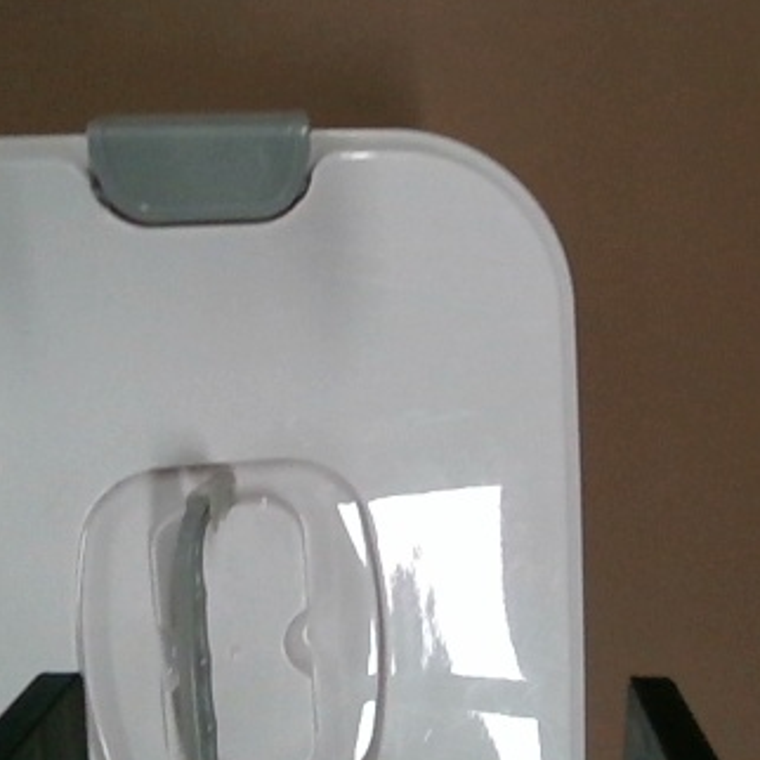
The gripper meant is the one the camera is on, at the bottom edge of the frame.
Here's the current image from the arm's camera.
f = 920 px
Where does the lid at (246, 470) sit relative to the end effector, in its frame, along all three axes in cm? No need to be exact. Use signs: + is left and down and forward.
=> [4, -2, 13]
